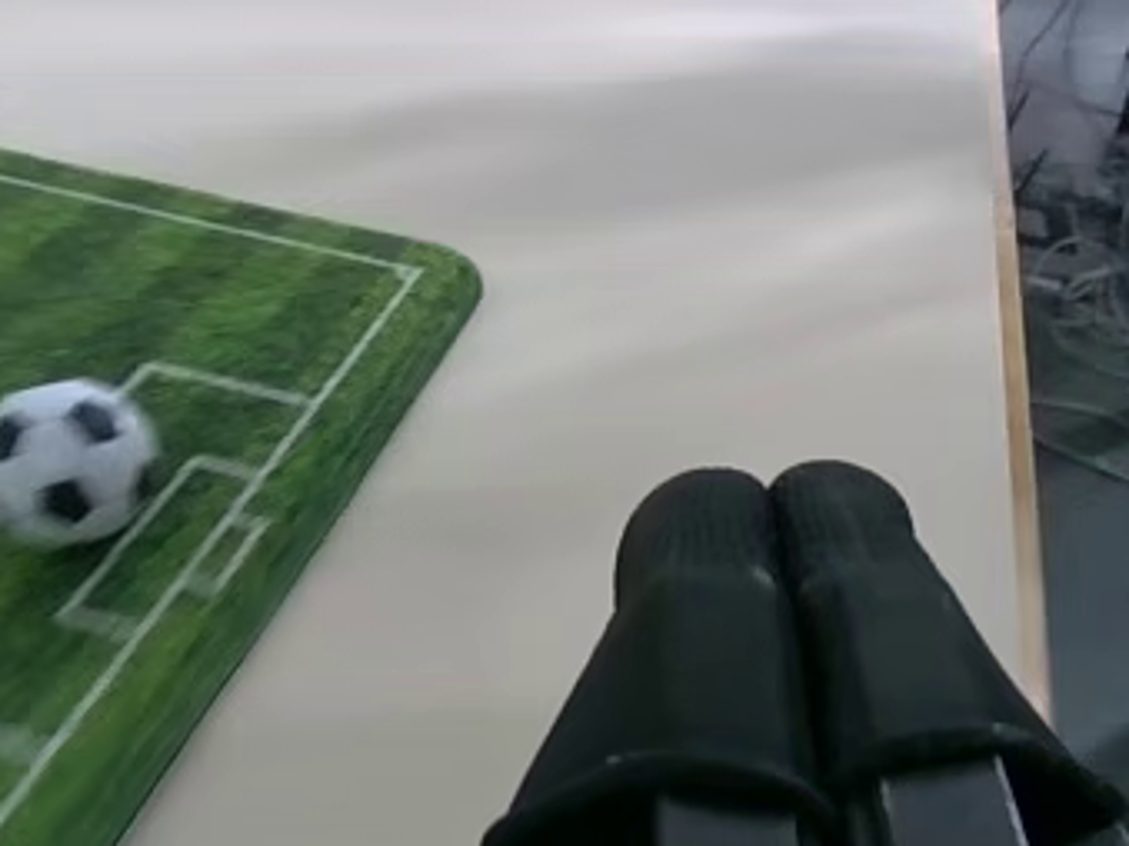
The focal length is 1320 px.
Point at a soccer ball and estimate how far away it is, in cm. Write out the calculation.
Position in the image: (64, 454)
Edges: (50, 383), (77, 544)
Apparent span = √((77 - 50)² + (544 - 383)²) = 163 px
Physical span ≈ 2.2 cm
Depth = focal length · physical span / apparent span = 1320 · 2.2 / 163 = 17.8 cm
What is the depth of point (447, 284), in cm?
23.8
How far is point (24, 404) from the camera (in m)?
0.173
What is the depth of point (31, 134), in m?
0.270
